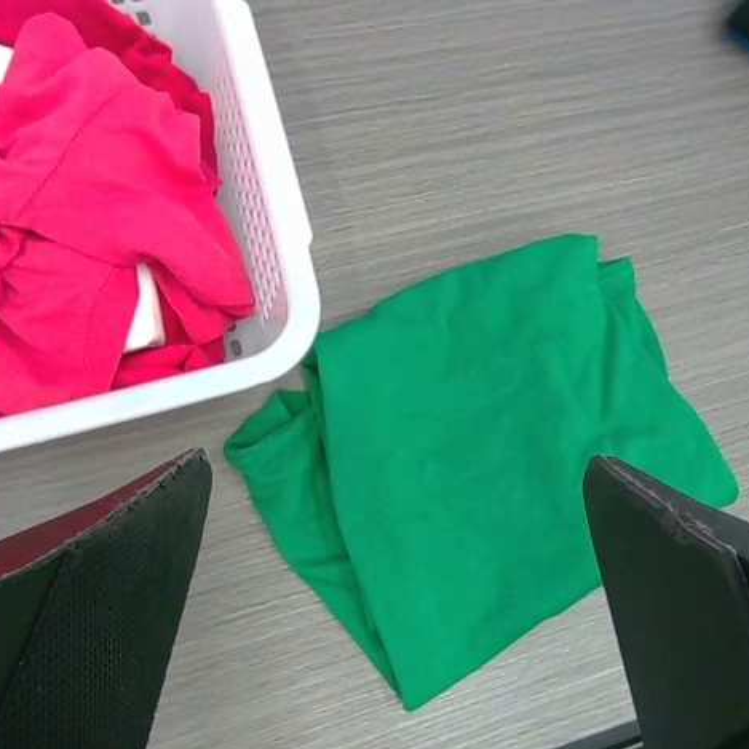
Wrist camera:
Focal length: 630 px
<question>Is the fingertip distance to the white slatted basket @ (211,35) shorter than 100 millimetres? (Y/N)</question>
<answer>N</answer>
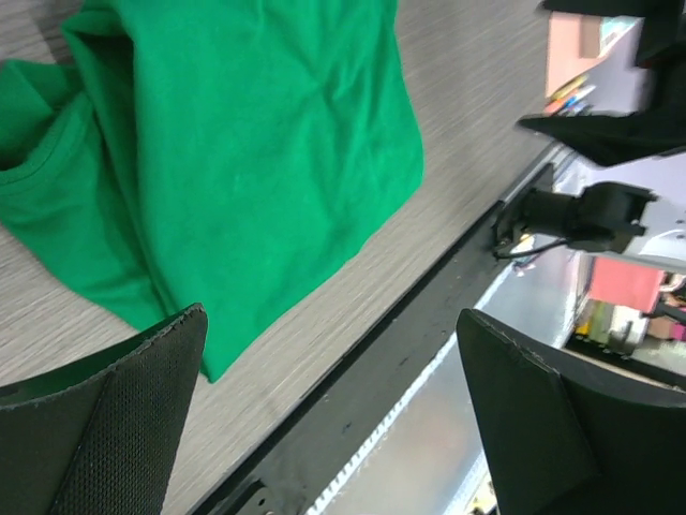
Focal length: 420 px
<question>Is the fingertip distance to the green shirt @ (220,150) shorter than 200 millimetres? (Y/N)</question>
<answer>Y</answer>
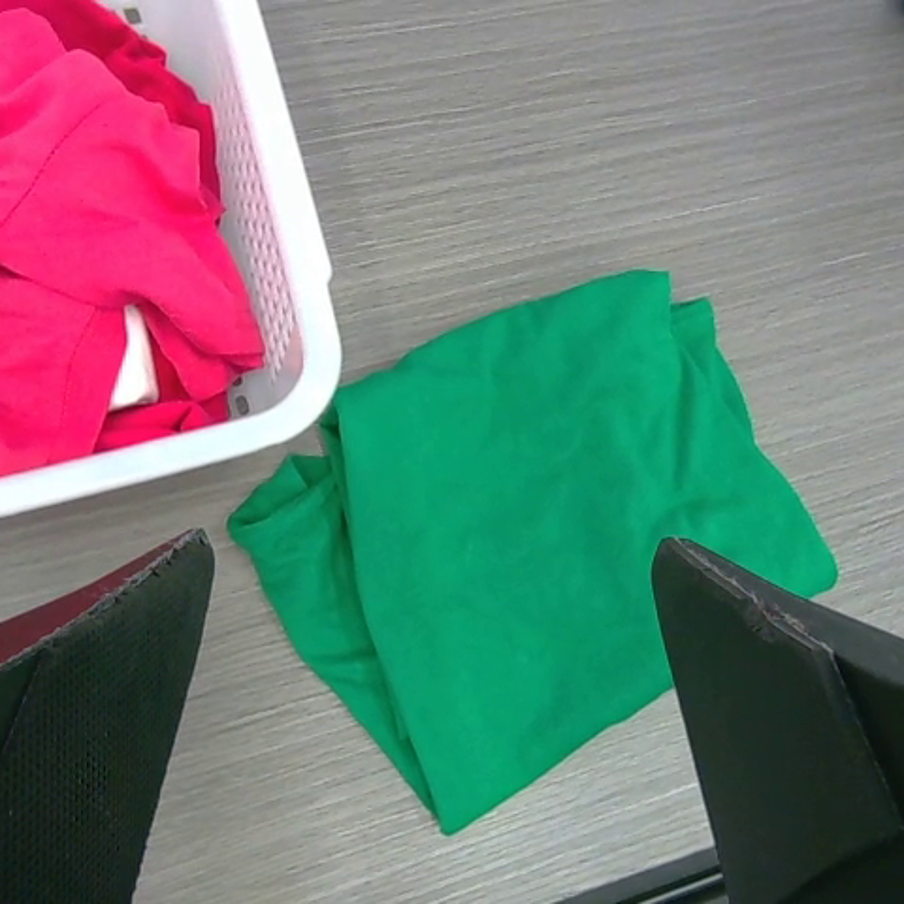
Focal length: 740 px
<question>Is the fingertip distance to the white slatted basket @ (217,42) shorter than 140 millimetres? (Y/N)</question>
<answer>N</answer>
